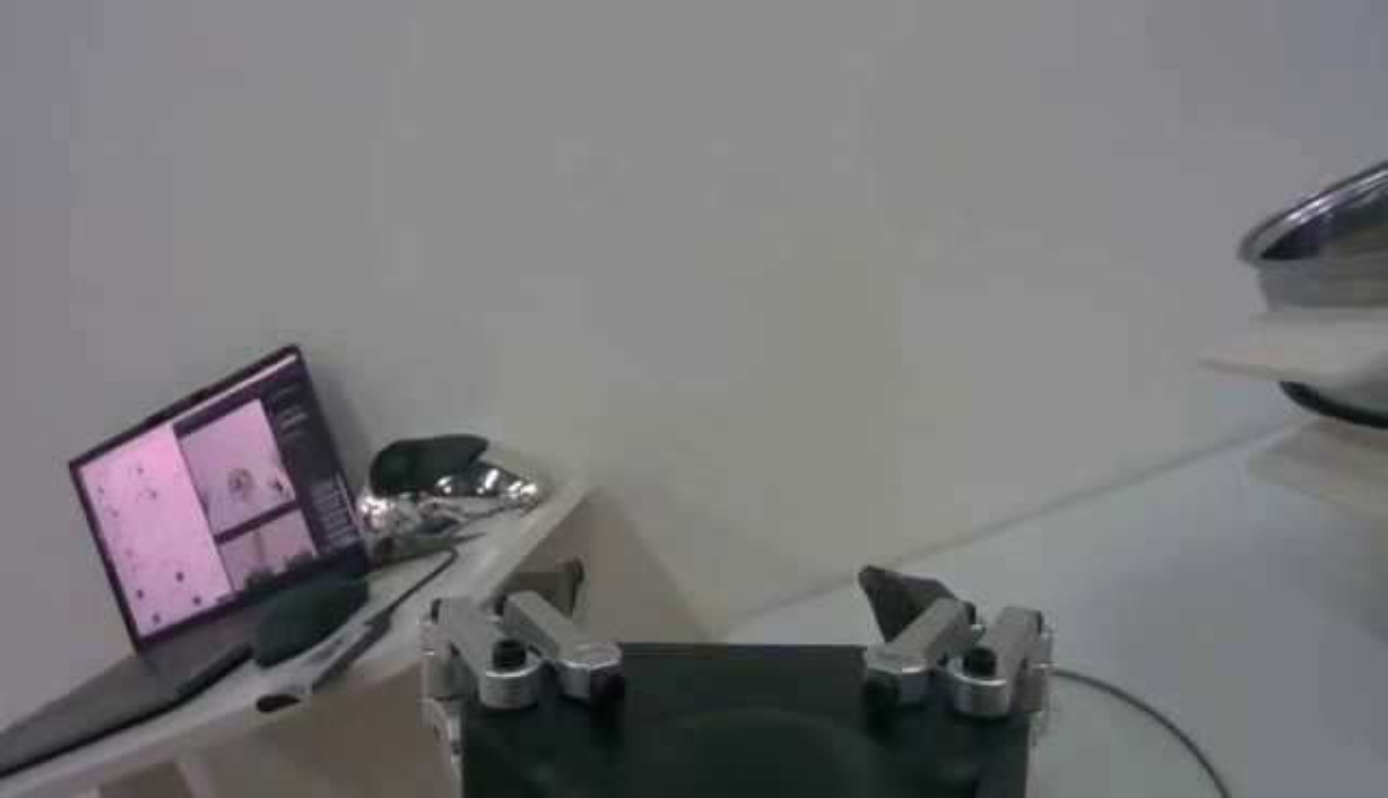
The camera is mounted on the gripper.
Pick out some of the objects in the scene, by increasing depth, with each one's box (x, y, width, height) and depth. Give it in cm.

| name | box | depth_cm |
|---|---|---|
| shiny silver object | [1238, 163, 150, 145] | 37.9 |
| shiny silver object | [358, 442, 189, 104] | 72.1 |
| open laptop | [0, 347, 367, 427] | 83.8 |

